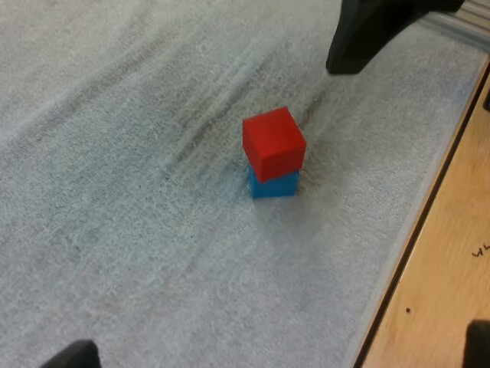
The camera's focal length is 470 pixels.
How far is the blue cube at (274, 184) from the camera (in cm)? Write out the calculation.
True span ≈ 4.6 cm
Opposite edges: (249, 181), (296, 187)
Span in the image = √((296 − 249)² + (187 − 181)²) = 47 px
Depth = focal length × true span / span in the image = 470 × 4.6 / 47 = 46.0 cm
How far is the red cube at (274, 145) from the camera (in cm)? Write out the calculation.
True span ≈ 5.6 cm
Opposite edges: (264, 113), (284, 175)
Span in the image = √((284 − 264)² + (175 − 113)²) = 65 px
Depth = focal length × true span / span in the image = 470 × 5.6 / 65 = 40.5 cm
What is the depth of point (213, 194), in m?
0.47
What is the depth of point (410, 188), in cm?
46.6
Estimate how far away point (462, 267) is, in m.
0.42
